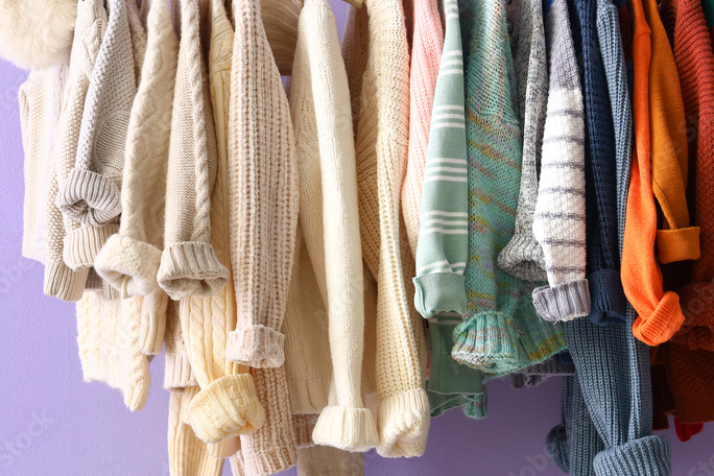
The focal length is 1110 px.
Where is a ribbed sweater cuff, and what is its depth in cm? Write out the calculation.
Pixel: (225, 408)
Edges: (189, 424), (256, 397)
Apparent size = sqrt((256 - 189)^2 + (424 - 397)^2) = 72 px
Actual size: about 8.6 cm
Distance from the camera = focal length * actual size / apparent size = 1110 * 8.6 / 72 = 132.6 cm
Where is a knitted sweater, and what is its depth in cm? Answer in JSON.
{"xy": [381, 166], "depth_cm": 141.7}
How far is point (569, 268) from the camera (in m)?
1.365
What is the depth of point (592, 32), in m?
1.444
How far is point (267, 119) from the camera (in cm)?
138.0
